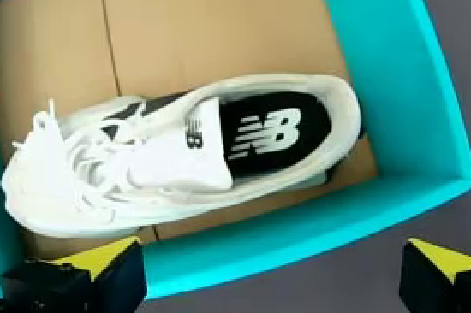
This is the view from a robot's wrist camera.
Shifting my gaze from the insole at (271, 129) to the big white padded tongue at (184, 156) in this shot, do my eyes move right or left?
Answer:
left
Reading this image like a line of Arabic text, which would you reach first, the big white padded tongue at (184, 156) or the insole at (271, 129)?
Answer:
the insole
To move the shoe at (131, 163) toward the frame edge it is already nearest, should the wrist yaw right or left?
Answer:
right
